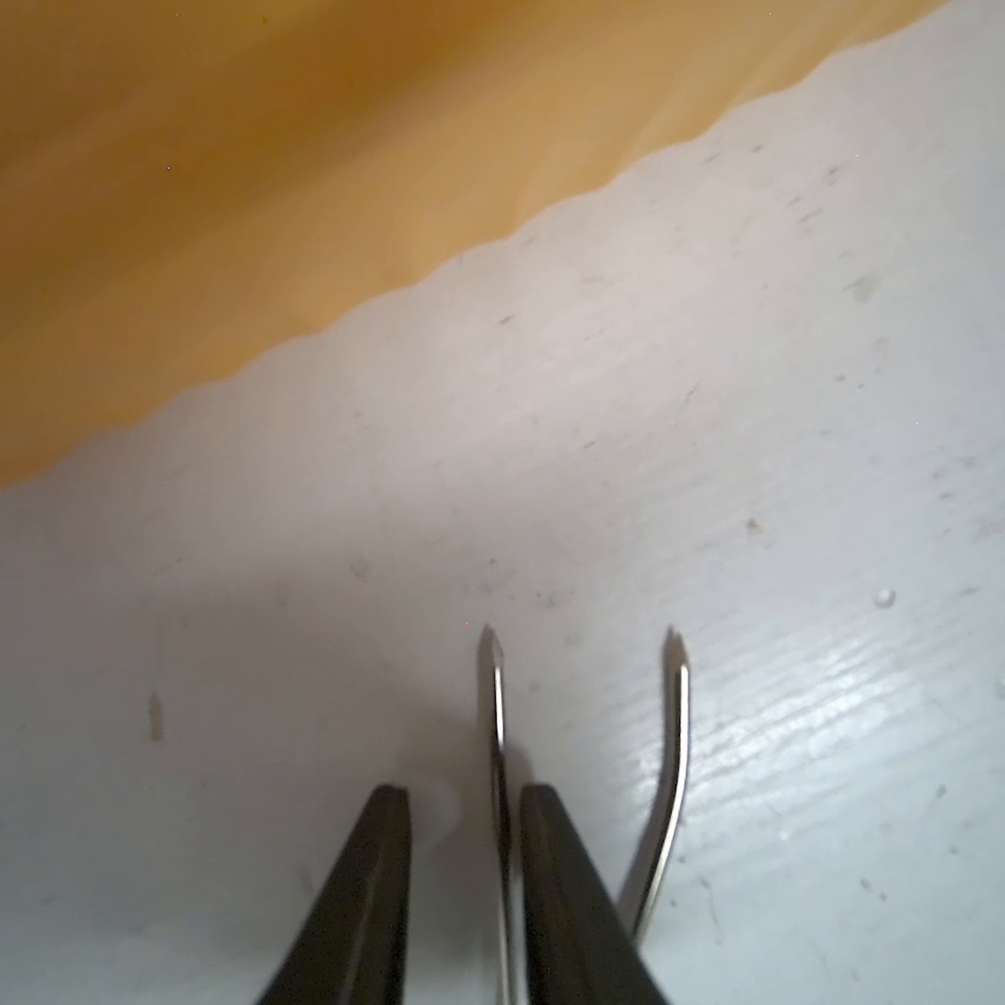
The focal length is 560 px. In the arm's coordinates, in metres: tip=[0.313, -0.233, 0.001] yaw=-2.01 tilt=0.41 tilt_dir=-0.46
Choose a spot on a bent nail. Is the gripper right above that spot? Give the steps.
Bent nail: pixel (674, 766)
Going straight down, the gripper lands at: (469, 810)
Gap right in the image ≈ 0.032 m
Gap up in the image ≈ 0.010 m
Image right, in the arm's axes = (cos(yaw), sin(yaw)) = (cos(-2.01), sin(-2.01)) = (-0.425, -0.905)
Image up, in the arm's axes = (-sin(yaw), cos(yaw)) = (0.905, -0.425)
Move = gap right × image right + gap up × image up = 0.032 × (-0.425, -0.905) + 0.010 × (0.905, -0.425) = (-0.005, -0.033) m
Goal = tip + move = (0.313, -0.233) + (-0.005, -0.033) = (0.308, -0.266) m
Distance to move = √((-0.005)² + (-0.033)²) = 0.033 m
Lined up (within 0.02 m)? 0.033 ≥ 0.02, so no
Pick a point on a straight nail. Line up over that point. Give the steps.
Straight nail: pixel (496, 713)
Going straight down, the gripper lands at: (469, 810)
Gap right in the image ≈ 0.004 m
Gap up in the image ≈ 0.019 m
Image right, in the arm's axes = (cos(yaw), sin(yaw)) = (cos(-2.01), sin(-2.01)) = (-0.425, -0.905)
Image up, in the arm's axes = (-sin(yaw), cos(yaw)) = (0.905, -0.425)
Move = gap right × image right + gap up × image up = 0.004 × (-0.425, -0.905) + 0.019 × (0.905, -0.425) = (0.015, -0.012) m
Goal = tip + move = (0.313, -0.233) + (0.015, -0.012) = (0.328, -0.245) m
Distance to move = √(0.015² + (-0.012)²) = 0.019 m
Lined up already (within 0.02 m)? 0.019 < 0.02, so yes
